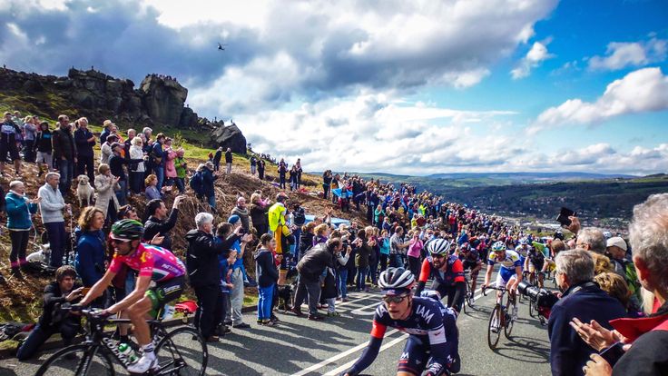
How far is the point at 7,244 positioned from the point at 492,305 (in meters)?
14.1

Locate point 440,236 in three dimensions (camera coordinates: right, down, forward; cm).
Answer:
(559, 254, 1925)

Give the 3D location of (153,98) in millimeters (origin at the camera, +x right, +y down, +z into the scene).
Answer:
(-33337, -16543, 68000)

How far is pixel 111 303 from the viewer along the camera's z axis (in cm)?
673

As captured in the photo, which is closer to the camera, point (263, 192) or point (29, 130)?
point (29, 130)

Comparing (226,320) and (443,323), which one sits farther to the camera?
(226,320)

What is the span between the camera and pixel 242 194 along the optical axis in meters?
19.1

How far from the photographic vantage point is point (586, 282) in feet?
12.1

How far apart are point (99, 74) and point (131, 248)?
246ft

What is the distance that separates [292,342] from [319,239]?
408 cm

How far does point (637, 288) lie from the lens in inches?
245

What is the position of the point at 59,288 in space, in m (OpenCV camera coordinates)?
(-4.33, 1.58, 5.79)

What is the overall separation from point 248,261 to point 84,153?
21.8ft

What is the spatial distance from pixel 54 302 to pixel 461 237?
1908cm

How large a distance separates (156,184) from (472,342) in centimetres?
1110

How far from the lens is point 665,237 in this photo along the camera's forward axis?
6.46 feet

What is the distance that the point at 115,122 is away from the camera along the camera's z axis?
2221 inches

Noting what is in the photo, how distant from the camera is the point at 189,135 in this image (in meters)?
64.6

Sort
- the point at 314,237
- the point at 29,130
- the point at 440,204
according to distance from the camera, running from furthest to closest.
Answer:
the point at 440,204
the point at 29,130
the point at 314,237

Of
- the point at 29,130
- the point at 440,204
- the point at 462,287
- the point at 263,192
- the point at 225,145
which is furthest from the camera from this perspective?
the point at 225,145

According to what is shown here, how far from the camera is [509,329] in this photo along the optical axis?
8.73m

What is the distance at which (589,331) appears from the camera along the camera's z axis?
272 cm

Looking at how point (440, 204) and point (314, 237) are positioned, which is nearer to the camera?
point (314, 237)
